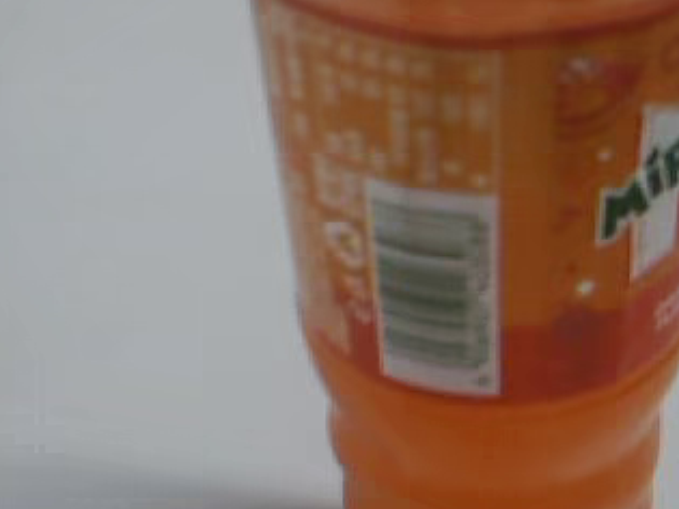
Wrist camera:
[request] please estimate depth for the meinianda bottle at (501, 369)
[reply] 13.4 cm
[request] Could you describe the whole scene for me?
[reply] A plastic bottle of orange drink stands against a plain, pale grey-white background. Its orange and red label carries a barcode, some blurry white print and part of a dark green brand name cut off at the right edge. The image is soft and out of focus.
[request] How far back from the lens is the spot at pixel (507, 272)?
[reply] 12.4 cm
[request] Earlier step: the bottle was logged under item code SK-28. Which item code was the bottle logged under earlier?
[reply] SK-28
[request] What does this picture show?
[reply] It shows a blurry close-up of an orange soft drink bottle with its barcode facing the camera.
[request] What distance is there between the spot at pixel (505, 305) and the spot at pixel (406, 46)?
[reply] 3.5 cm
